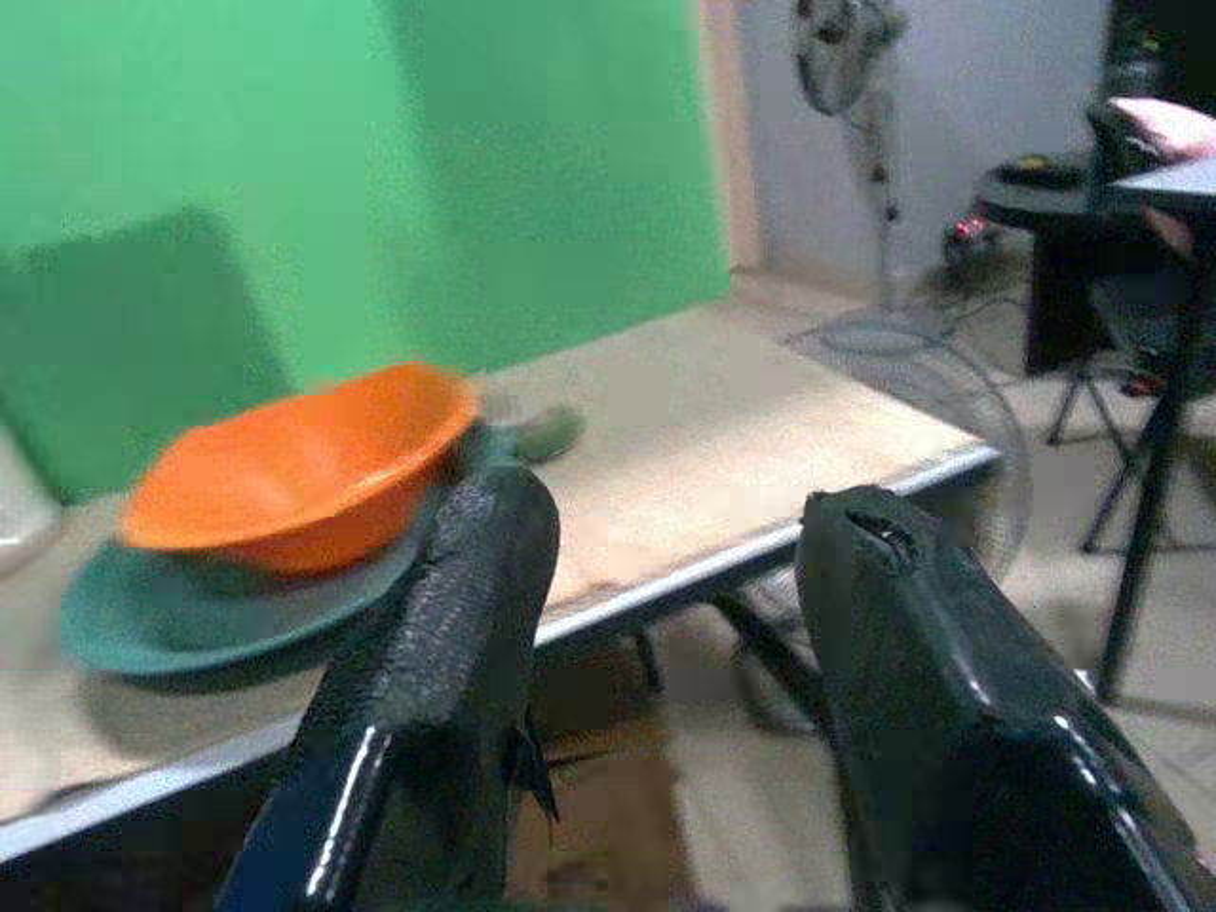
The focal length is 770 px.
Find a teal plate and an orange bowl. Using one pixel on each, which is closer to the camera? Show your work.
Teal plate: at (145, 612), depth ≈ 38.2 cm
Orange bowl: at (306, 483), depth ≈ 47.7 cm
Depths: 38.2 < 47.7
Answer: teal plate
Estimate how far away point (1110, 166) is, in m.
1.127
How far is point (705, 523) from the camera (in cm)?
38.7
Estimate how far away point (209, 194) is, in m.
0.530
